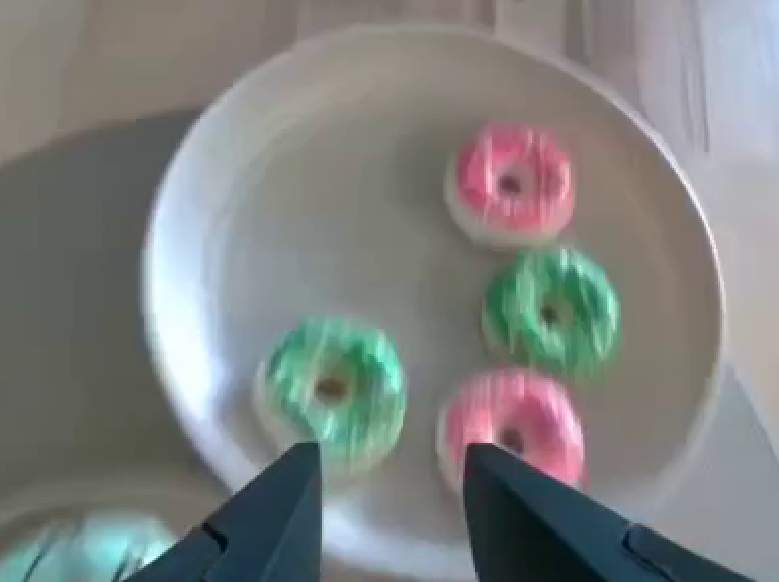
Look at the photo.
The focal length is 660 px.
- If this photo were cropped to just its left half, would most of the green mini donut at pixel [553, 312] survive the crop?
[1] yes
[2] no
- [2] no
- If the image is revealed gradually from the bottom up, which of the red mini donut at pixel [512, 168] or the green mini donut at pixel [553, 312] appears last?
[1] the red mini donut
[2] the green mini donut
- [1] the red mini donut
